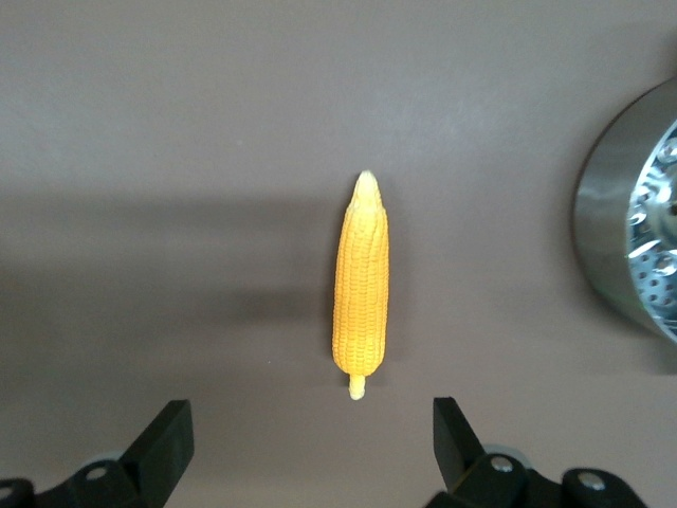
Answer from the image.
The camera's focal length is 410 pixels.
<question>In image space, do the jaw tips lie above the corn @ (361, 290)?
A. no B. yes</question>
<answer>A</answer>
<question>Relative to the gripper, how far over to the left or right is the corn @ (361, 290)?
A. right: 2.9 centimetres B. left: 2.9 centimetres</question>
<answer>A</answer>
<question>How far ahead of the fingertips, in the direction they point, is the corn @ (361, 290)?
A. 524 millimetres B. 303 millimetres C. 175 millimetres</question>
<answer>C</answer>
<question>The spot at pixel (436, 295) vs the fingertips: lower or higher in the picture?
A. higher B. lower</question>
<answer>A</answer>
